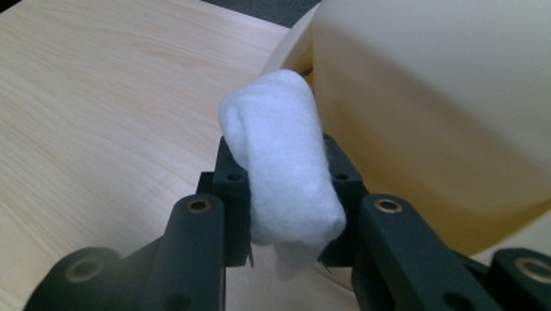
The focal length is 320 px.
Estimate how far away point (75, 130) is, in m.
0.321
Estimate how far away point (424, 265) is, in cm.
5.5
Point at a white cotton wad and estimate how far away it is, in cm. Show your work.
Location: (280, 152)
Edge pixels: (249, 183), (327, 162)
Size in pixels = √((327 − 249)² + (183 − 162)²) = 81 px
True size ≈ 2.1 cm
Depth = focal length × true size ÷ size in pixels = 320 × 2.1 ÷ 81 = 8.3 cm
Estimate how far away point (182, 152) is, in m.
0.297
